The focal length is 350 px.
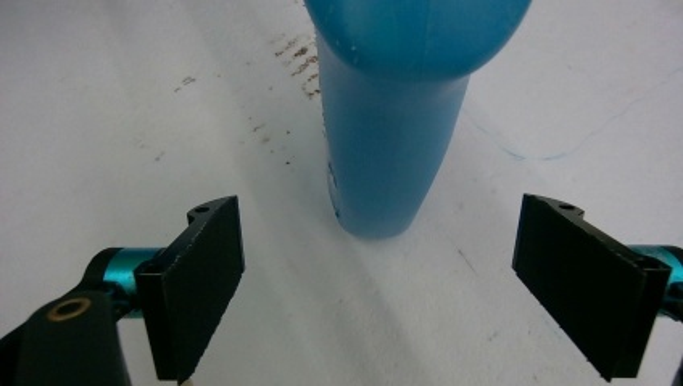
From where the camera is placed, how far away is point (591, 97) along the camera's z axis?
22.6cm

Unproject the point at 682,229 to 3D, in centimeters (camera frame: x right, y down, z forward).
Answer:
(19.1, 2.0, 19.4)

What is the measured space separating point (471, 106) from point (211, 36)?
189 mm

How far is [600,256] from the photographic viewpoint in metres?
0.07

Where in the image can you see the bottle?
(392, 121)

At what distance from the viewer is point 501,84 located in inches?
9.10

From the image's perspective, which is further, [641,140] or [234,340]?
[641,140]

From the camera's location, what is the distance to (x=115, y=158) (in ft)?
0.72

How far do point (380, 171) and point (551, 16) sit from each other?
0.23 metres

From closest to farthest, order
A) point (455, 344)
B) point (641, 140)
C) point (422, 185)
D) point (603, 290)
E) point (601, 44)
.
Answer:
point (603, 290) < point (422, 185) < point (455, 344) < point (641, 140) < point (601, 44)

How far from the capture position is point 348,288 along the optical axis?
18.8cm

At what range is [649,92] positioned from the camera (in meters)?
0.23

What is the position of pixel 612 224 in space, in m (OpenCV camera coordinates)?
(0.155, 0.017, 0.196)

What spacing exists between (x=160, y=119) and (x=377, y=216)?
16.7cm

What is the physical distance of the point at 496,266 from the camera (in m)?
0.19

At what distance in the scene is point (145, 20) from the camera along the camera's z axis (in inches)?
10.24

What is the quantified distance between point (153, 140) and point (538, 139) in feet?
0.80

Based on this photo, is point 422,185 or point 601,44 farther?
point 601,44
